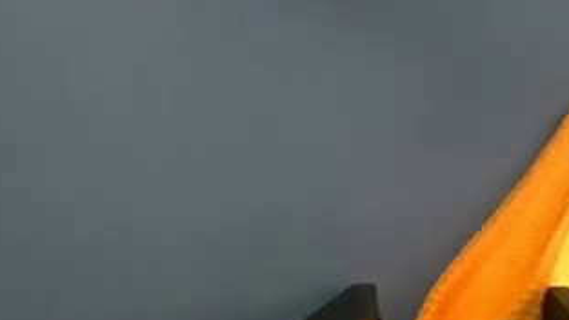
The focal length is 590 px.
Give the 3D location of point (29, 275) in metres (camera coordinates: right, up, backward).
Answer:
(-0.036, -0.017, -0.091)

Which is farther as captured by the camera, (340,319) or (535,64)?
(535,64)

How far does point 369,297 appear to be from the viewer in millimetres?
96

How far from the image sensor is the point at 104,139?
0.10 metres

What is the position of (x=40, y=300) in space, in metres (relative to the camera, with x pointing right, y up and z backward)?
(-0.034, -0.021, -0.091)

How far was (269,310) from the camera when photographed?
0.10 meters

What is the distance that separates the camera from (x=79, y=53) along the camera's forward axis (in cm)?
10.2

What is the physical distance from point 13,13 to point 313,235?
0.06m

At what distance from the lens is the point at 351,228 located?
0.366ft

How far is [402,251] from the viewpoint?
0.374 ft

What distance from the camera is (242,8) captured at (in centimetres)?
11.5

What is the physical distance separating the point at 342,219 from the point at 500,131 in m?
0.05

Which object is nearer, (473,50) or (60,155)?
(60,155)

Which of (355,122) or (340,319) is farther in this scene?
(355,122)

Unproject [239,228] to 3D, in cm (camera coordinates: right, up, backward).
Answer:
(-0.7, -1.2, -10.4)

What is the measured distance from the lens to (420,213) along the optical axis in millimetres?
118

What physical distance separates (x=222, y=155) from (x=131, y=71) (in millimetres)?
20

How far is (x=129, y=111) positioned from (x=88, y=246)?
23mm

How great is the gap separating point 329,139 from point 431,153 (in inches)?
0.93

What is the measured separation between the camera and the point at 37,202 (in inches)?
3.71
